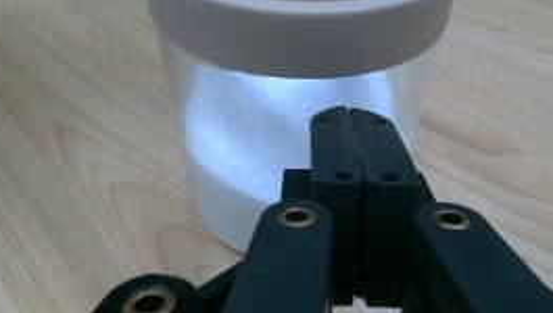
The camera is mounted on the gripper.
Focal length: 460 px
<question>How much distance separates the camera from point 324,44 in millimetres? Don't use digits.</question>
<answer>Ninety-one millimetres</answer>
<question>Compute the depth of point 539,245 in camera coordinates. (in millimetres) Don't use digits.</question>
<answer>One hundred fifty-four millimetres</answer>
<question>Camera-to-point 215,299 range in millimetres? Don't use digits.</question>
<answer>Sixty-nine millimetres</answer>
<question>Does point 51,295 or point 382,234 sit farther from the camera?</question>
<answer>Point 51,295</answer>
<question>how far away is point 111,186 from the camera in this shot
(in millimetres) Don't use digits.</question>
<answer>One hundred seventy-six millimetres</answer>
<question>Camera-to-point 234,153 range in millimetres? Don't use digits.</question>
<answer>One hundred twenty-one millimetres</answer>
<question>How far do you reckon point 324,44 is from point 111,186 in millimetres? Don't use digits.</question>
<answer>One hundred sixteen millimetres</answer>
